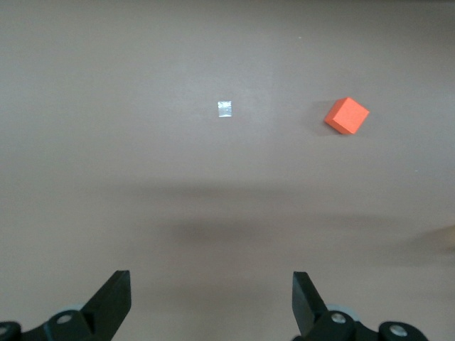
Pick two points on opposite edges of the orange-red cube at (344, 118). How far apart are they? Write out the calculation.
Actual size ≈ 5.9 cm
Endpoints: (337, 129), (356, 101)
Size in pixels = sqrt((356 - 337)^2 + (129 - 101)^2) = 34 px
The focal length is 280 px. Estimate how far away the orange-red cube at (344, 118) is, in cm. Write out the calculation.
Depth = focal length * actual size / size in pixels = 280 * 5.9 / 34 = 48.6 cm
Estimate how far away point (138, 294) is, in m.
0.58
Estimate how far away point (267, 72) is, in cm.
52.7
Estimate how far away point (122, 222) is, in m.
0.56
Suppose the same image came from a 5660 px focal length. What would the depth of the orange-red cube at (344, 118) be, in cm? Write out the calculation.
Depth = focal length * actual size / size in pixels = 5660 * 5.9 / 34 = 982.2 cm
